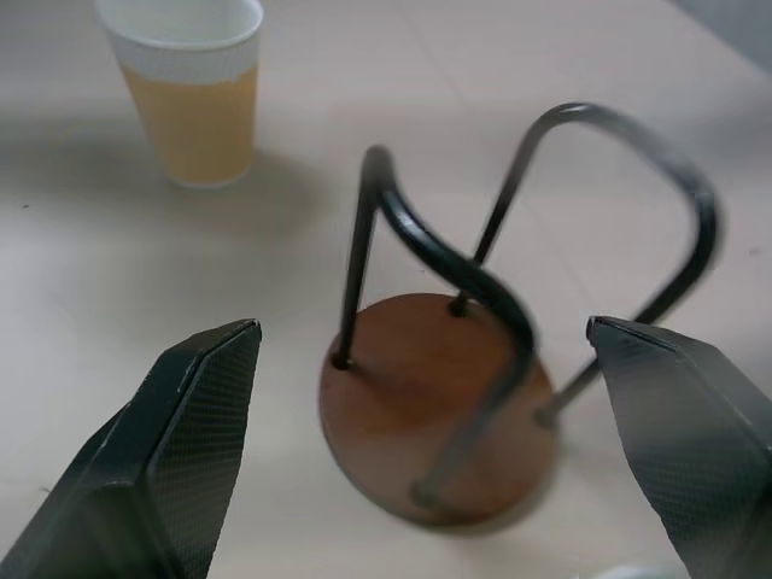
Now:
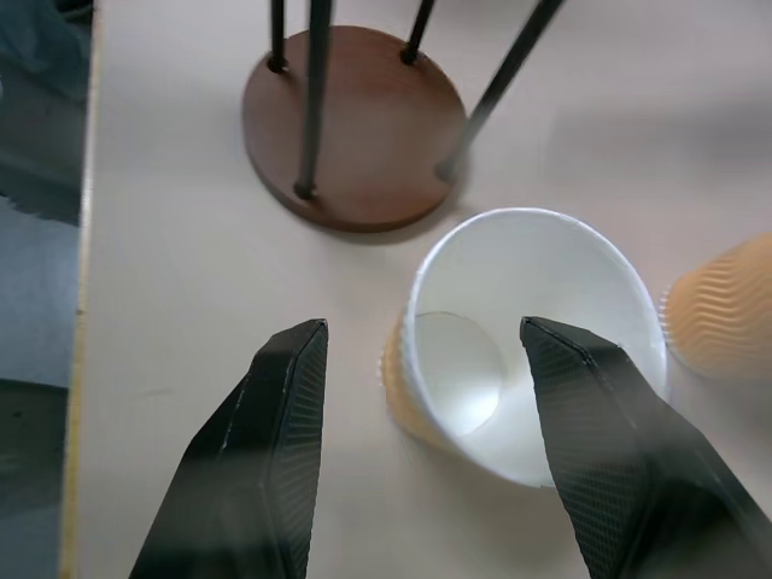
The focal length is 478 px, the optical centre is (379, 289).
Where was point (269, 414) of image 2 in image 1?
on the gripper
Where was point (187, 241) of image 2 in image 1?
out of view
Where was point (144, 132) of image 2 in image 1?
out of view
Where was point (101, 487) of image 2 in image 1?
out of view
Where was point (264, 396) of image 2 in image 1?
on the gripper
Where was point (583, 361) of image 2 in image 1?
on the gripper
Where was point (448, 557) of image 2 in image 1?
out of view
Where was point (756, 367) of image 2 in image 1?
out of view
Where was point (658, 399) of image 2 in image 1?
on the gripper
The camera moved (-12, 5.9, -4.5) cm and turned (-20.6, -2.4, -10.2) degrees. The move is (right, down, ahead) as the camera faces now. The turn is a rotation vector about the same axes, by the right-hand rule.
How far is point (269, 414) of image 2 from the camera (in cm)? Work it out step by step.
Same point in image 1: it moves with the camera, so can't triangulate
Depth by eye ~ 6.6 cm
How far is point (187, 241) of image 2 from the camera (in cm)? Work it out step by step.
Same point in image 1: out of view, so can't triangulate
Depth by eye ~ 19.5 cm
